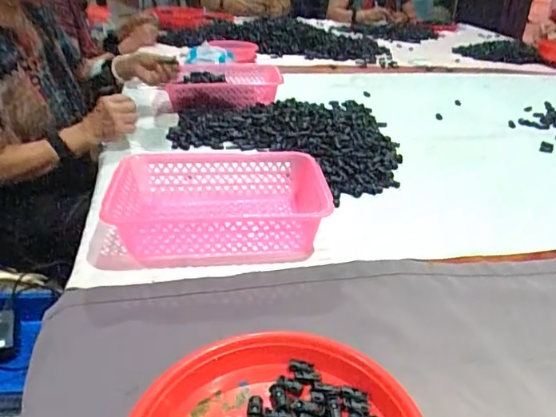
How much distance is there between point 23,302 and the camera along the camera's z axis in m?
1.031

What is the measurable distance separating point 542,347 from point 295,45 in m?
1.669

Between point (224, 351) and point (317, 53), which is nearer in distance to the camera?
point (224, 351)

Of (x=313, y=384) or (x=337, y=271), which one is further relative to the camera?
(x=337, y=271)

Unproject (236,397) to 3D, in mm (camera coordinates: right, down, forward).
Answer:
(-41, 184, 478)

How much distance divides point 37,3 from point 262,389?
88.0 cm

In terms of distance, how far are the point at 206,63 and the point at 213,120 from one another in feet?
1.541

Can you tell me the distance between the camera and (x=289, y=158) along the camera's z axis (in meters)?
0.836

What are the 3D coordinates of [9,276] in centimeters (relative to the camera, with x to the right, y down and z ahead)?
(-55.0, 13.9, 103.6)

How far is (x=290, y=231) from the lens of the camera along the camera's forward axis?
2.198 ft

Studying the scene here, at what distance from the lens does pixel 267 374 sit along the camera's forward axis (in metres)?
0.504

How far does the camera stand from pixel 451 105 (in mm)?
1350

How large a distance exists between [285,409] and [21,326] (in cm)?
77.2

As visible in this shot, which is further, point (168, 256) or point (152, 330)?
point (168, 256)

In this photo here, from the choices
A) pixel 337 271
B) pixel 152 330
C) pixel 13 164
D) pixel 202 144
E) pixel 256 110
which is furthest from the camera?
pixel 256 110

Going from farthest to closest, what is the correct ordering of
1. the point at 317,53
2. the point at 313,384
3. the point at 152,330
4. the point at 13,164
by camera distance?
the point at 317,53 > the point at 13,164 > the point at 152,330 > the point at 313,384

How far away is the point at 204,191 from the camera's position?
83.6cm

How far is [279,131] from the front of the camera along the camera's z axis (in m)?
1.070

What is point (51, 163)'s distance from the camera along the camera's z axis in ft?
3.197

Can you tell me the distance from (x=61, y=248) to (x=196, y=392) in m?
0.664

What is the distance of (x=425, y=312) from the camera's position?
1.959 feet

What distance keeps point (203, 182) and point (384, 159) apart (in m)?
0.377

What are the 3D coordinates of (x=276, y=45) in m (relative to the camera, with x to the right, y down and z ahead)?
(-0.007, -0.634, 1.896)
